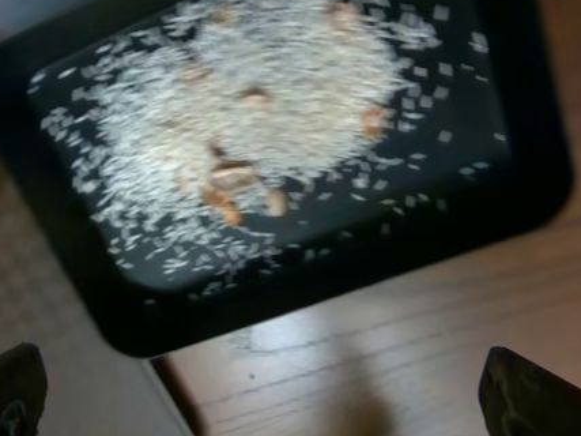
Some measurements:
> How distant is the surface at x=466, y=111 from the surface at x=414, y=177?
0.046m
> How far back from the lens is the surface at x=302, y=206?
0.270m
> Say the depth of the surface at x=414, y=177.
0.267m
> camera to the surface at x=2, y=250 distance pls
0.274m
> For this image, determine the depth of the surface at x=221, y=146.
0.256m
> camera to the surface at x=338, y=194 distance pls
0.268m
